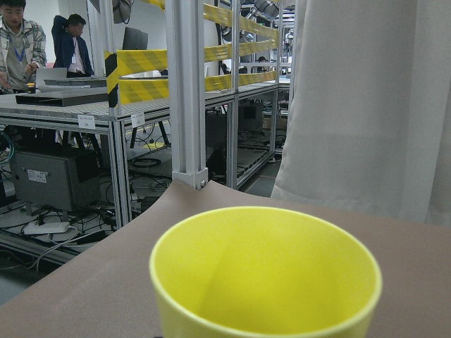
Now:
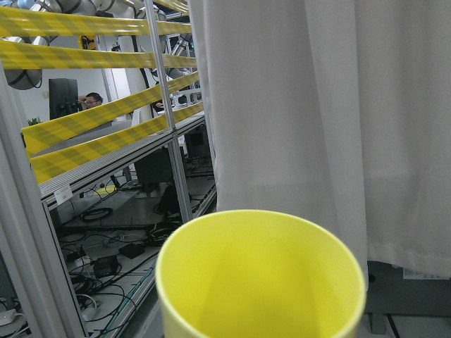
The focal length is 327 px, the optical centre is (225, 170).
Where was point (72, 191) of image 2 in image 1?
[145, 120]
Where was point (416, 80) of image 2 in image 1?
out of view
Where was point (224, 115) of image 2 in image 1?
[313, 56]
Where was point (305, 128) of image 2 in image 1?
[390, 82]
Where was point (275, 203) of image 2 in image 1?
[342, 153]
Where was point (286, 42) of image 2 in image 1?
out of view
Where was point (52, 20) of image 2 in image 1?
out of view
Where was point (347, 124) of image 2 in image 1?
[439, 77]
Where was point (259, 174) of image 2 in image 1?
[333, 122]
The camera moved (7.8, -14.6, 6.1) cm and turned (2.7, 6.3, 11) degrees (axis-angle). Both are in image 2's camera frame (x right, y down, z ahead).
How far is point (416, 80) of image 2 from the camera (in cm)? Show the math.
Same point in image 1: out of view, so can't triangulate
Depth by eye ≈ 72.7 cm
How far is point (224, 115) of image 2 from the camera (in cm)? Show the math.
Same point in image 1: (313, 56)
Lens distortion: small
With the camera's turn undone = (313, 56) rotated by (-2.7, -6.3, -11) degrees = (254, 64)
Shift in y = 64 - 115 = -51 px
Pixels from centre = 64 - 170 = -106 px
Depth = (focal length * move down - pixels from centre * move ahead) / shift = (327 * (-14.6) - (-106) * 6.1) / (-51) = (-4774.2 - (-646.6)) / (-51) = -4127.6 / (-51) = 80.9 cm
